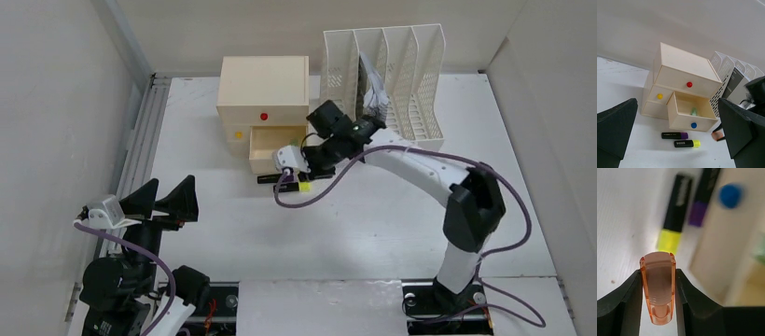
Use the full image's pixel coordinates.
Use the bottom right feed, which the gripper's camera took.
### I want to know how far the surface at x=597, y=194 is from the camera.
22.2 centimetres

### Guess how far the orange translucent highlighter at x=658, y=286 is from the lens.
14.0 centimetres

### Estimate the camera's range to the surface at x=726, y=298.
13.1 centimetres

